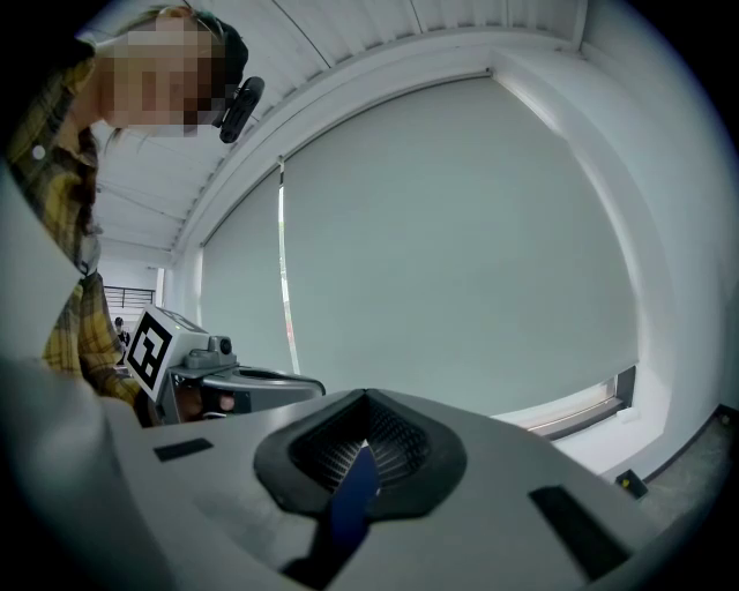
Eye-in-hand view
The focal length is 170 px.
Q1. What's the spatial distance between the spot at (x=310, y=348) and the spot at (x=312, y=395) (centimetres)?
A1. ~75.8 cm

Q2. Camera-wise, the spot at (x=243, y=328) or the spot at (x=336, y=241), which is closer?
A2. The spot at (x=336, y=241)

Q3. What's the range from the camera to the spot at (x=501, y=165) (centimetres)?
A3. ~52.5 cm

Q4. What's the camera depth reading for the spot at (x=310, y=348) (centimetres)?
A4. ~83.9 cm

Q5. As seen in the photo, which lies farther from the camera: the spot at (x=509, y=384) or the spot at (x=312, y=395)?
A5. The spot at (x=509, y=384)

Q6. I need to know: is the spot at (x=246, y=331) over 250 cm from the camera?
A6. No

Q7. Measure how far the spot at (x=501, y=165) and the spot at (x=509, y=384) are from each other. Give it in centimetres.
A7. ~87.4 cm

